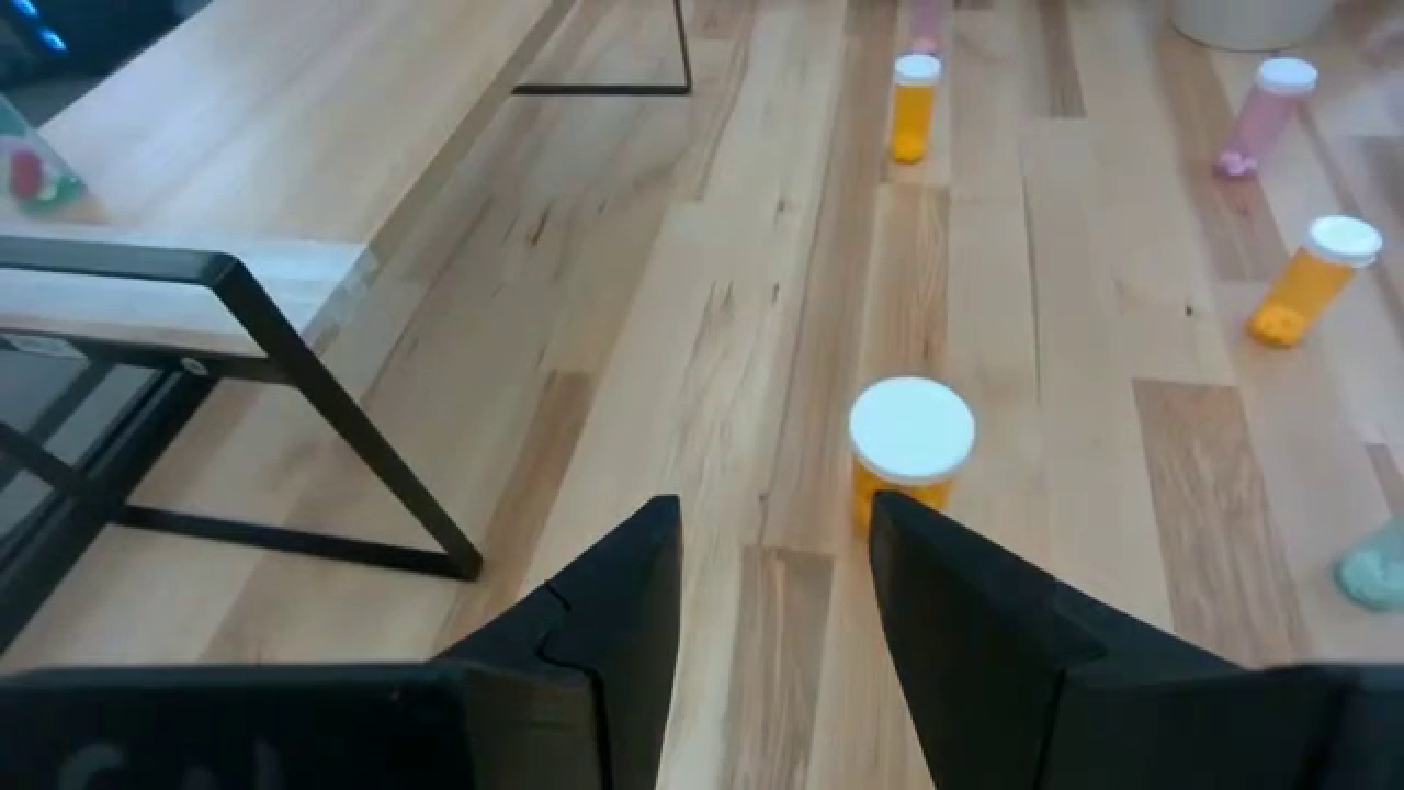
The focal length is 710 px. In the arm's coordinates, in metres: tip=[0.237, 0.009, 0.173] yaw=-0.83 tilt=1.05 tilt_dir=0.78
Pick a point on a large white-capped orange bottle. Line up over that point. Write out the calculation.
Large white-capped orange bottle: pixel (909, 446)
Going straight down, the gripper lands at: (780, 788)
Offset right in the picture ≈ 0.052 m
Offset up in the picture ≈ 0.096 m
Picture right, in the arm's axes = (cos(yaw), sin(yaw)) = (cos(-0.83), sin(-0.83)) = (0.675, -0.738)
Picture up, in the arm's axes = (-sin(yaw), cos(yaw)) = (0.738, 0.675)
Move = offset right * picture right + offset up * picture up = 0.052 * (0.675, -0.738) + 0.096 * (0.738, 0.675) = (0.106, 0.026) m
Target = tip + move = (0.237, 0.009) + (0.106, 0.026) = (0.343, 0.035) m
Distance to move = sqrt(0.106^2 + 0.026^2) = 0.109 m
Lined up already (within 0.02 m)? 0.109 >= 0.02, so no
